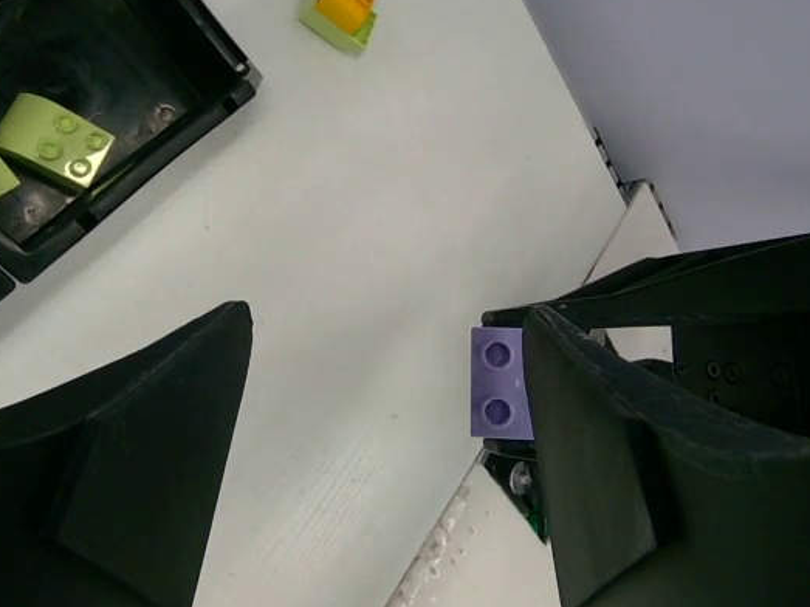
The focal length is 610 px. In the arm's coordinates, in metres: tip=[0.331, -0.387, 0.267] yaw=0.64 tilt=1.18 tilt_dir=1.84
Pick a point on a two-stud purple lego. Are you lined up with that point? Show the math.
Two-stud purple lego: at (499, 386)
Spot straight below the gripper: (104, 329)
Offset right in the picture ≈ 0.044 m
Offset up in the picture ≈ -0.019 m
Picture right, in the arm's axes = (cos(yaw), sin(yaw)) = (cos(0.64), sin(0.64)) = (0.802, 0.597)
Picture up, in the arm's axes = (-sin(yaw), cos(yaw)) = (-0.597, 0.802)
Move = offset right × picture right + offset up × picture up = 0.044 × (0.802, 0.597) + (-0.019) × (-0.597, 0.802) = (0.047, 0.011) m
Goal = tip + move = (0.331, -0.387) + (0.047, 0.011) = (0.378, -0.376) m
Distance to move = √(0.047² + 0.011²) = 0.048 m
Lined up (within 0.02 m)? 0.048 ≥ 0.02, so no
